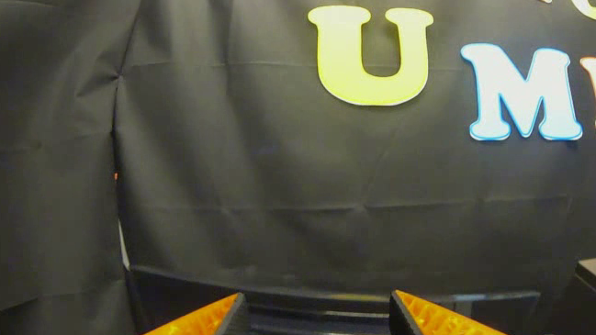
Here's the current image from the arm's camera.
[request] depth from camera for point [182, 283]
A: 478 mm
B: 105 mm
C: 224 mm
[reply] C
[request] Is it point [354, 174] or point [95, 170] that's closer to the camera?
A: point [354, 174]
B: point [95, 170]
[reply] B
[request] Need depth of point [325, 34] from the camera.
A: 711 mm
B: 1564 mm
C: 1054 mm
[reply] A
[request] How far is it from point [354, 174] over to point [95, 170]?
A: 619 mm
B: 1326 mm
[reply] A
[request] What is the true 3D distance from point [256, 173] to point [525, 125]?
A: 357 mm
B: 508 mm
C: 721 mm
[reply] C
